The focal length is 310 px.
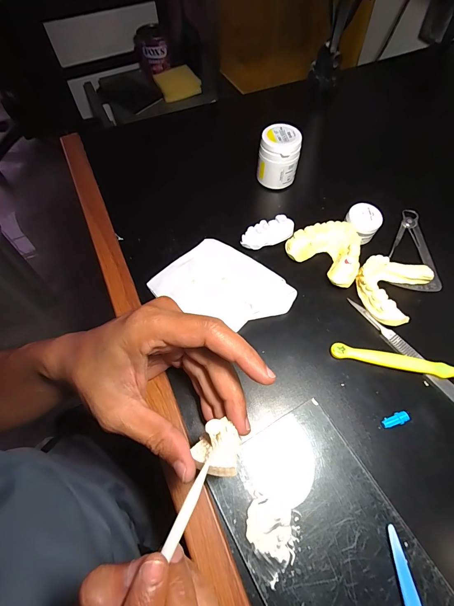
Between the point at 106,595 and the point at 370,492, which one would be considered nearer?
the point at 106,595

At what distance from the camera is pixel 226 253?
1.005 ft

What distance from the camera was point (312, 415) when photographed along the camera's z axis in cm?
23.7

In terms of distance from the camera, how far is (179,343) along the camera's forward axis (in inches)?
7.17

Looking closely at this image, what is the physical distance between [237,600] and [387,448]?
0.14 metres

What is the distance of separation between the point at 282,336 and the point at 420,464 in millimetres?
134

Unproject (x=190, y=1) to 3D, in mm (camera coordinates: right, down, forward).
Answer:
(-99, -812, 830)

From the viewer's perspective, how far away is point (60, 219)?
1452 millimetres

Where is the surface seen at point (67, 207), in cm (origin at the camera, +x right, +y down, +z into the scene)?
(-74.5, -44.5, 144.5)

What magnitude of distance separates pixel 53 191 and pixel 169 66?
97.1cm

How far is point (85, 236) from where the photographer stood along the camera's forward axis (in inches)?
58.51

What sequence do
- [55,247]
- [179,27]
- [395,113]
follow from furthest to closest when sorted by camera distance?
[55,247]
[179,27]
[395,113]

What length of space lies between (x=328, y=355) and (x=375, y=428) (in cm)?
6.4

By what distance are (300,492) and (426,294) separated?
0.21 meters

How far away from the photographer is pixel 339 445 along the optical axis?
8.92 inches

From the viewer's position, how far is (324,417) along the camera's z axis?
0.773 feet

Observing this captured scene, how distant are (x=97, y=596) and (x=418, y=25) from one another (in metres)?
0.94

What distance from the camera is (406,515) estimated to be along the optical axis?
206mm

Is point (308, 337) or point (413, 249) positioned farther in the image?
point (413, 249)

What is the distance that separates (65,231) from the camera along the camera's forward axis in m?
1.46

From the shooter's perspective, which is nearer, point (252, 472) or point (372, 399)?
point (252, 472)

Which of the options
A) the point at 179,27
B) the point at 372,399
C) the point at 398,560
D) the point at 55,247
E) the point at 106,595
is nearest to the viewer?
the point at 106,595

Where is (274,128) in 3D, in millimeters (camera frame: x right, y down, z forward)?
(51, -186, 331)
